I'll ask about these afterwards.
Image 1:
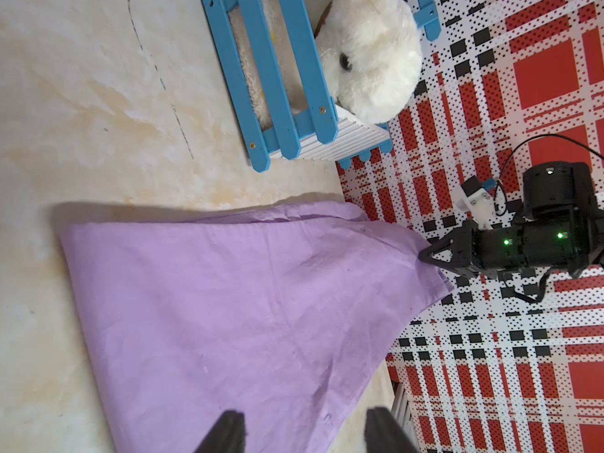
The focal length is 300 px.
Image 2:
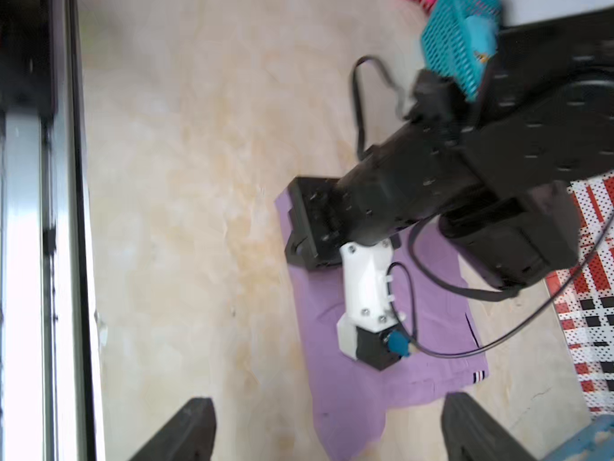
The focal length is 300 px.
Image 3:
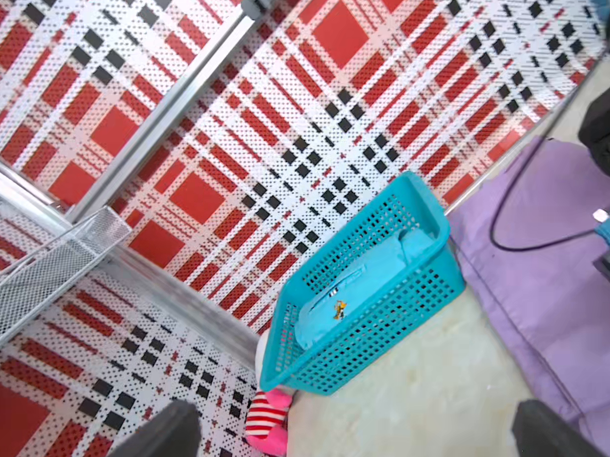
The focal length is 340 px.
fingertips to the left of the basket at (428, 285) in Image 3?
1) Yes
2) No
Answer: 1
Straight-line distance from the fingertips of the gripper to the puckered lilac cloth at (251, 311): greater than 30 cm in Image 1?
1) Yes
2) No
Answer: 2
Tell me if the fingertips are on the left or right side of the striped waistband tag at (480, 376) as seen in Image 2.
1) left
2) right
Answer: 1
